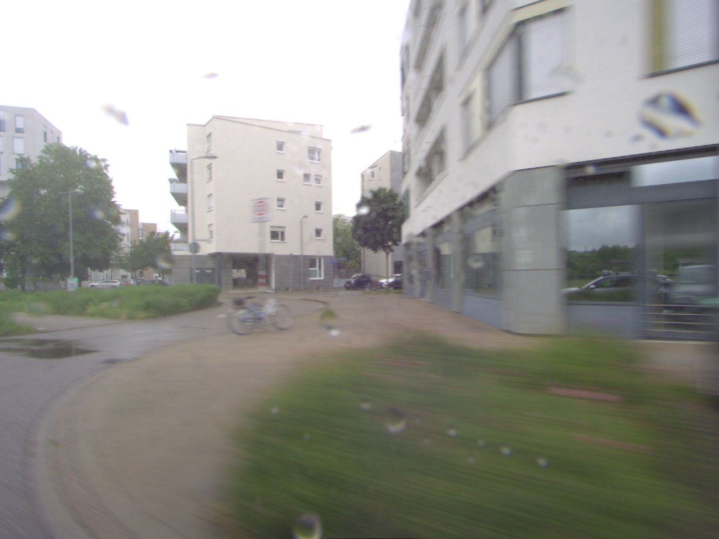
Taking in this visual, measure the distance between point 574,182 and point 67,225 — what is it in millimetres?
54097

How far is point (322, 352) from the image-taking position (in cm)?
808

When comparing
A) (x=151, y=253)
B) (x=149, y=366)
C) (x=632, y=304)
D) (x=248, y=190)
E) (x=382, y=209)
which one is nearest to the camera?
(x=149, y=366)

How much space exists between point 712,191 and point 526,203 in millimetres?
3048

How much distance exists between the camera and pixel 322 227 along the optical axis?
156 feet

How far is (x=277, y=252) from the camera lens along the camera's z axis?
44676 millimetres

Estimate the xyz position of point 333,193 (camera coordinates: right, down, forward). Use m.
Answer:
(-2.84, -8.00, 48.52)

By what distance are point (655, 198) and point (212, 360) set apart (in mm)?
8471

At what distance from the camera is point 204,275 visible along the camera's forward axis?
143 ft

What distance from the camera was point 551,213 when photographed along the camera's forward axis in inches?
343

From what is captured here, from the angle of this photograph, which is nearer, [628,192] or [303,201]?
[628,192]

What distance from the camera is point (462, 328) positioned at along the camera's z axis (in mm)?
10767

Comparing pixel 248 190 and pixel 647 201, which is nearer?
pixel 647 201

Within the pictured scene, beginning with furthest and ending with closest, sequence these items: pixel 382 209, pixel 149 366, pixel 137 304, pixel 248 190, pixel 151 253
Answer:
pixel 151 253
pixel 248 190
pixel 382 209
pixel 137 304
pixel 149 366

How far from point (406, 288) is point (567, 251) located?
20927mm

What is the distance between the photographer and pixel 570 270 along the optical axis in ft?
28.7

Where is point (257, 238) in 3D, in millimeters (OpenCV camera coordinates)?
(-9911, -2883, 43506)

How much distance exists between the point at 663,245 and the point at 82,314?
1987cm

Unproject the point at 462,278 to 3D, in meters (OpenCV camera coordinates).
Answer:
(3.34, 0.29, 14.21)

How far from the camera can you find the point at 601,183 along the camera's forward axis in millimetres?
8485

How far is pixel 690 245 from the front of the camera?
7.64 m

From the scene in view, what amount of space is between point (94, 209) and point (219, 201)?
60.9 ft
